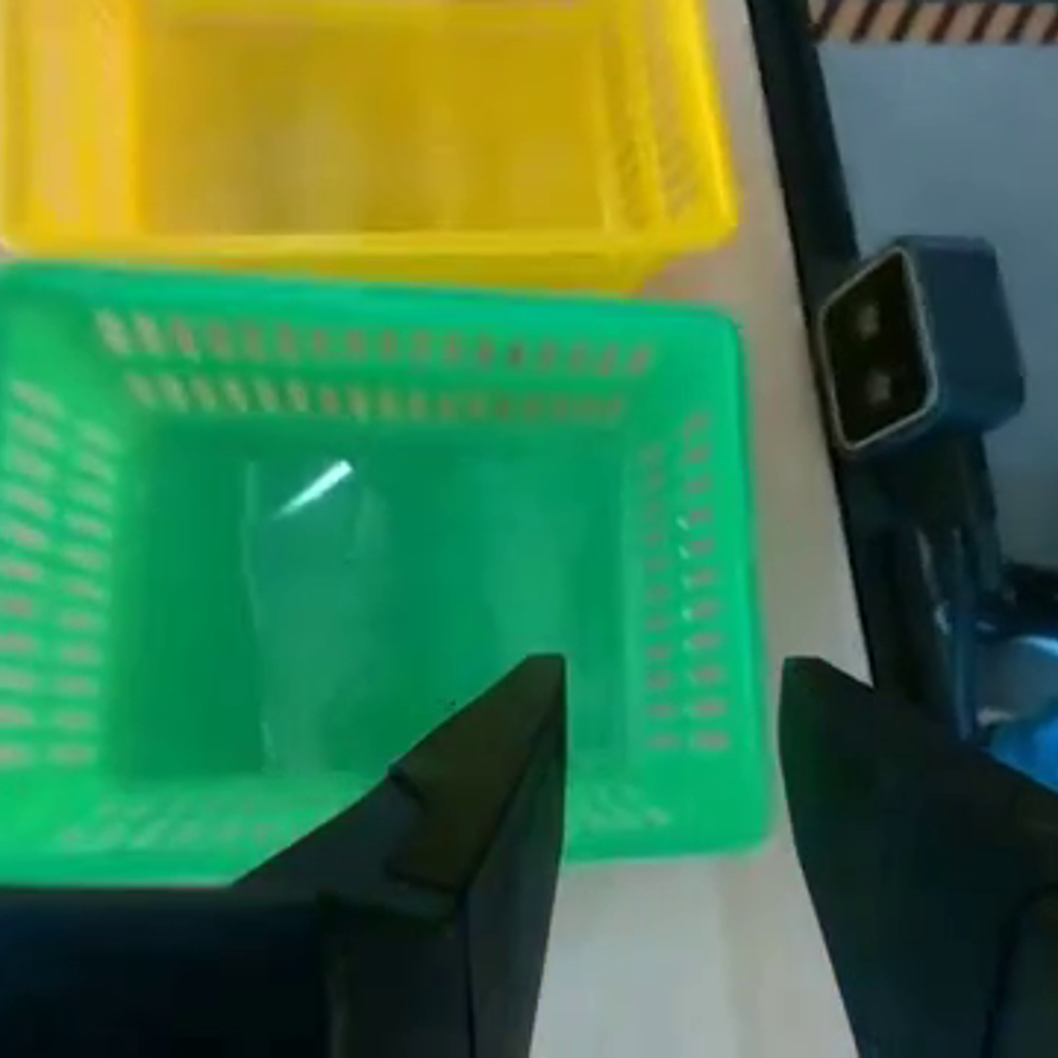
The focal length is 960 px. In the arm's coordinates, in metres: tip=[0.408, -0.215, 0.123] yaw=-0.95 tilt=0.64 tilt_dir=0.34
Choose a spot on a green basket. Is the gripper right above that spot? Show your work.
Green basket: pixel (333, 495)
Going straight down, the gripper lands at: (536, 751)
Error right in the image ≈ -0.053 m
Error up in the image ≈ 0.063 m
Image right, in the arm's axes = (cos(yaw), sin(yaw)) = (cos(-0.95), sin(-0.95)) = (0.582, -0.813)
Image up, in the arm's axes = (-sin(yaw), cos(yaw)) = (0.813, 0.582)
Move = error right × image right + error up × image up = -0.053 × (0.582, -0.813) + 0.063 × (0.813, 0.582) = (0.020, 0.080) m
Goal = tip + move = (0.408, -0.215) + (0.020, 0.080) = (0.428, -0.135) m
Distance to move = √(0.020² + 0.080²) = 0.082 m
Lined up (within 0.02 m)? 0.082 ≥ 0.02, so no
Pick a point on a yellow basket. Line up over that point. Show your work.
Yellow basket: pixel (424, 142)
Going straight down, the gripper lands at: (536, 751)
Error right in the image ≈ -0.036 m
Error up in the image ≈ 0.168 m
Image right, in the arm's axes = (cos(yaw), sin(yaw)) = (cos(-0.95), sin(-0.95)) = (0.582, -0.813)
Image up, in the arm's axes = (-sin(yaw), cos(yaw)) = (0.813, 0.582)
Move = error right × image right + error up × image up = -0.036 × (0.582, -0.813) + 0.168 × (0.813, 0.582) = (0.116, 0.127) m
Goal = tip + move = (0.408, -0.215) + (0.116, 0.127) = (0.524, -0.088) m
Distance to move = √(0.116² + 0.127²) = 0.172 m
Lined up before moving (within 0.02 m)? 0.172 ≥ 0.02, so no
